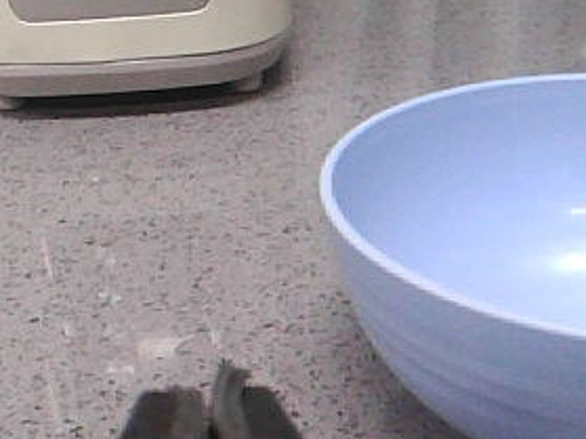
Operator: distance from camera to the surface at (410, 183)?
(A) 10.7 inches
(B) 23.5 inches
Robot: A
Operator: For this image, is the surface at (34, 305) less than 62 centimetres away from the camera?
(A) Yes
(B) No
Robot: A
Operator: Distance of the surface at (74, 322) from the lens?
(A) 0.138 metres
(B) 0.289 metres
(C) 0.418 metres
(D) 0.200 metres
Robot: B
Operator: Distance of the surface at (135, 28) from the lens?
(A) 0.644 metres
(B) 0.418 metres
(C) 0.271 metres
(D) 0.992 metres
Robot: B
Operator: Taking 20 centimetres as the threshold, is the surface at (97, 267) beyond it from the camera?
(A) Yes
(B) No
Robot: A
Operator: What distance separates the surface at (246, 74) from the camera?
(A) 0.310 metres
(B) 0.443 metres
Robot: B
